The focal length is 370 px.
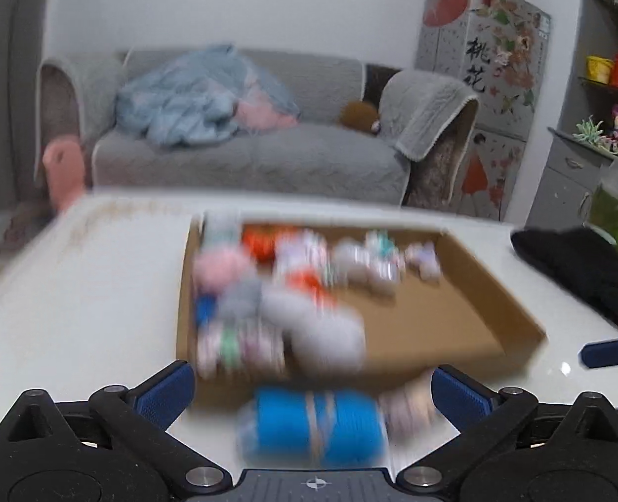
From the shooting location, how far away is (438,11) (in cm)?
142.2

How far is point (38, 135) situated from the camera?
100.4 cm

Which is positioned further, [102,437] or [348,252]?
[348,252]

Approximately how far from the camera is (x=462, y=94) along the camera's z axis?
1138 millimetres

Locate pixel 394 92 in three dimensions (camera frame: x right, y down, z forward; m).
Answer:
(0.350, -0.672, 1.437)

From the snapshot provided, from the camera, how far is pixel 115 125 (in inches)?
50.03

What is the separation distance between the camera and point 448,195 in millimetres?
1411

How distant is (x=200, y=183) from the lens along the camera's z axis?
1170mm

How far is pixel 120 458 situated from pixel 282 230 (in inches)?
14.54

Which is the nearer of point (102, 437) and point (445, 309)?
point (102, 437)

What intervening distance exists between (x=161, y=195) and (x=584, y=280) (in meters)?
0.68

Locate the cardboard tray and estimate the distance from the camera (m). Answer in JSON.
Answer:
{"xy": [455, 314], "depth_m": 0.377}

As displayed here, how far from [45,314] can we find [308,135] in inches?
49.28

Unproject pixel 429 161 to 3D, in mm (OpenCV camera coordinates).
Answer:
(436, -337, 1298)

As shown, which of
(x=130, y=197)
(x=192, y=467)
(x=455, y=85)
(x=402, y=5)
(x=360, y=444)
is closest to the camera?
(x=192, y=467)

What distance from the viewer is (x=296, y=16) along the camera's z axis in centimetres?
152.8

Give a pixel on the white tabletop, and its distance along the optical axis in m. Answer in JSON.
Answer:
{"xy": [70, 304], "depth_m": 0.313}

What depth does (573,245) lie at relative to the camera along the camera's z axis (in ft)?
1.63

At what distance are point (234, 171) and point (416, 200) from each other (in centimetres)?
67.8

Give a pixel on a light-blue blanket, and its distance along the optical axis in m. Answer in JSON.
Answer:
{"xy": [188, 96], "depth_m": 1.235}

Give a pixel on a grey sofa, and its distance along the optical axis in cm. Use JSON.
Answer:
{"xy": [258, 156], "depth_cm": 119.2}
